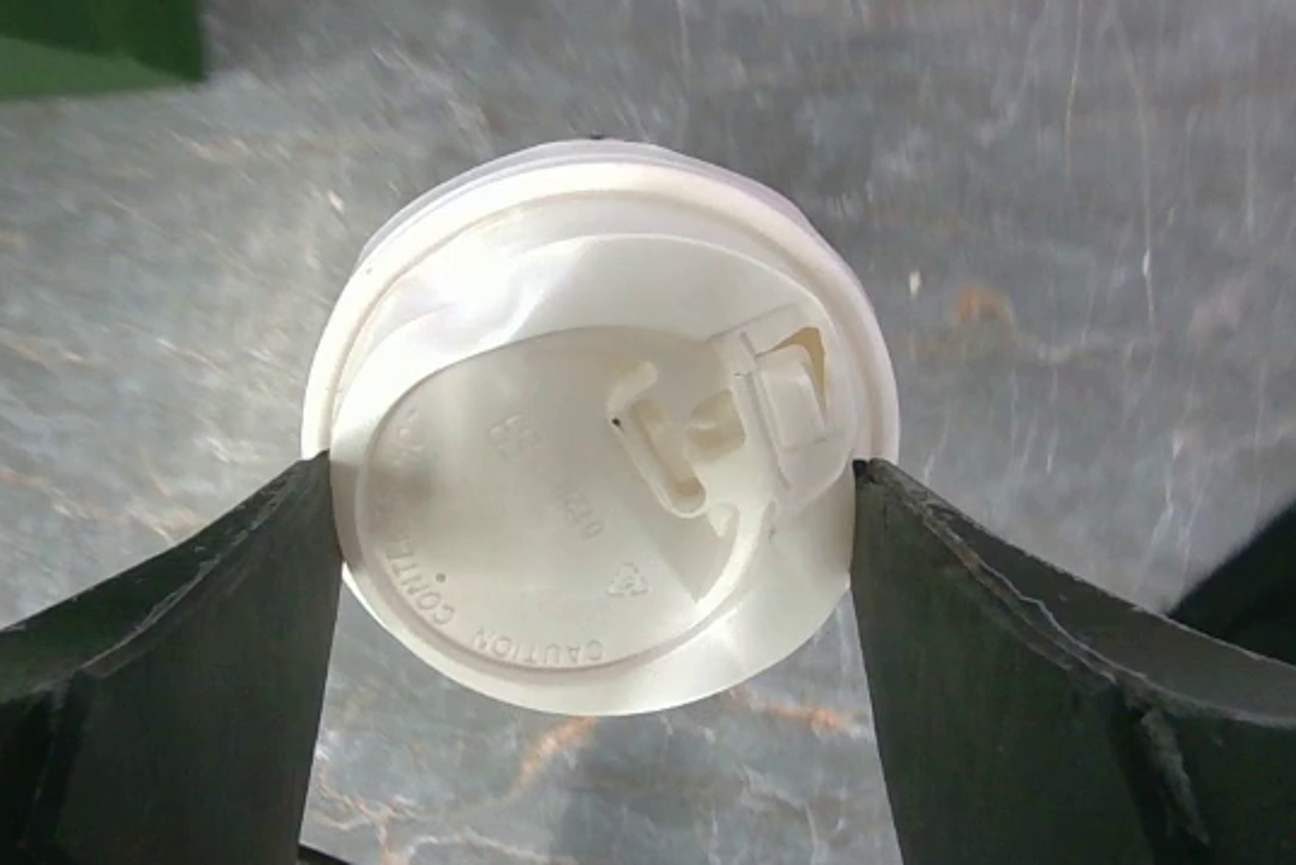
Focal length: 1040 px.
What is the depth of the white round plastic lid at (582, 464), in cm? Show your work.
Real size ≈ 8.5 cm
Opposite edges: (496, 699), (695, 162)
Apparent size = √((695 − 496)² + (699 − 162)²) = 573 px
Depth = focal length × real size / apparent size = 1040 × 8.5 / 573 = 15.4 cm
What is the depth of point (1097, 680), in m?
0.07
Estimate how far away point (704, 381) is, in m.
0.14
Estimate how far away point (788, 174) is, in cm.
33.3
